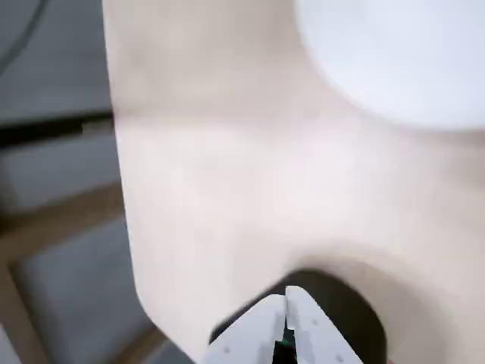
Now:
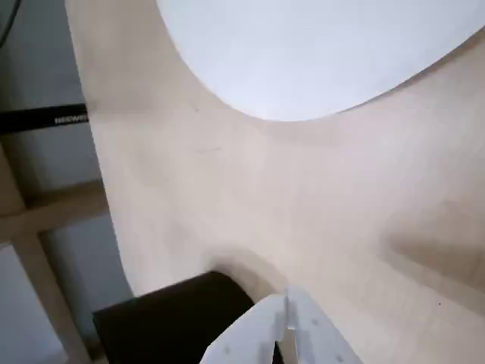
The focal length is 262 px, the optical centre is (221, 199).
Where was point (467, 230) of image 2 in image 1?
out of view
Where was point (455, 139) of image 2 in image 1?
out of view
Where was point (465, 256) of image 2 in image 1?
out of view
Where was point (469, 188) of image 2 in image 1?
out of view
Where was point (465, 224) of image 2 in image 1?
out of view
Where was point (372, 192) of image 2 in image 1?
out of view
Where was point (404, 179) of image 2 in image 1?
out of view
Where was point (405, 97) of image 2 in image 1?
out of view
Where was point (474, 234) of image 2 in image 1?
out of view
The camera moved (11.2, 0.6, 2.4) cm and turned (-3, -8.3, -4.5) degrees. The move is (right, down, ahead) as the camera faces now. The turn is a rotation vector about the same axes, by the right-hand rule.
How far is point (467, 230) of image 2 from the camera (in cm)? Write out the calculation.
In image 1: out of view, so can't triangulate
Depth ~ 6.8 cm
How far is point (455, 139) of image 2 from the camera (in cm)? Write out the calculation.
In image 1: out of view, so can't triangulate
Depth ~ 6.5 cm
